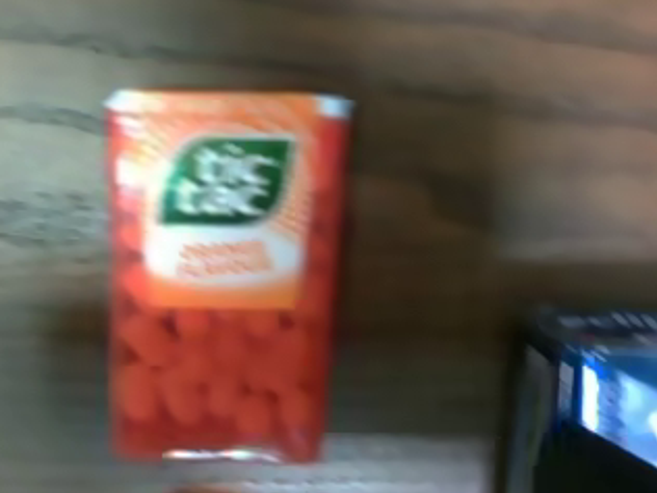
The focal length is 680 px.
From where the picture was taken, the orange rectangular plastic mint box near (225, 273) is about 0.11 m away.
The direct distance between the point at (566, 425) and the orange rectangular plastic mint box near (225, 273) works out to 0.06 m.
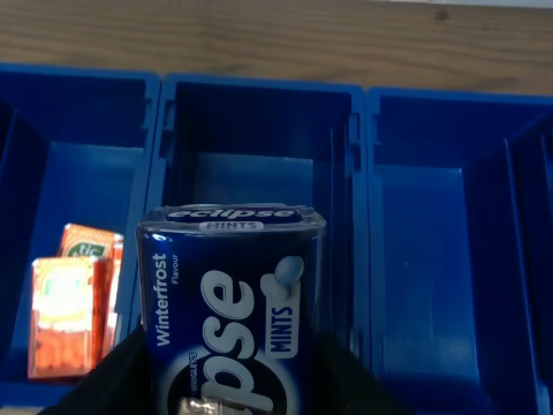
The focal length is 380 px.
From where the picture was taken, the blue mint box near (233, 310) is about 0.07 m away.
The direct distance between the blue mint box near (233, 310) and the point at (188, 62) works out to 0.25 m.
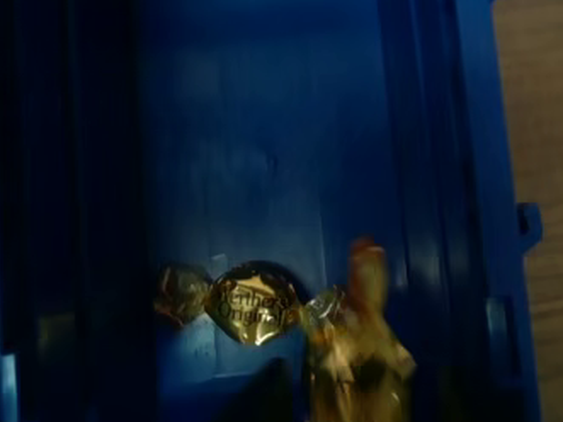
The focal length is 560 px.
From where the picture was taken, the blue three-compartment tray near (443, 131) is about 0.12 m away.
The direct distance between the blue three-compartment tray near (443, 131) and the point at (500, 324) works out to 0.04 m.
